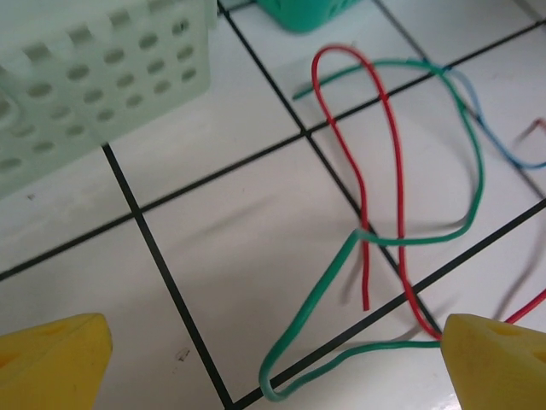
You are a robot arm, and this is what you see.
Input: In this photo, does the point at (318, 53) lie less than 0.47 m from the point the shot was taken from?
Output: yes
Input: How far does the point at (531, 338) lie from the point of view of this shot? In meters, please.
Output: approx. 0.075 m
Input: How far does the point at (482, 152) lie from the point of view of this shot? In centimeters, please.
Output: approx. 19.6 cm
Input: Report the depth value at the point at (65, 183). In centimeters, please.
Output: approx. 16.8 cm
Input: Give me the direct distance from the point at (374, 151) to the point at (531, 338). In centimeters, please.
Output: approx. 13.0 cm
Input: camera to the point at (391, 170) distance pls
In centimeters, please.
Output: approx. 18.7 cm
